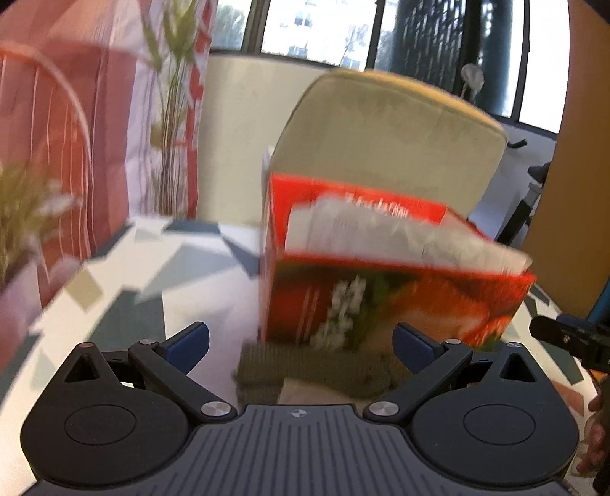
Input: So how far away from us is the crinkled silvery-white inner bag seen at (400, 237) in this picture? Write "absent" for anything that's not in the picture.
Output: 0.239 m
Input: Estimate the true distance between the spot at (211, 258) and the spot at (388, 37).
Output: 1.948 m
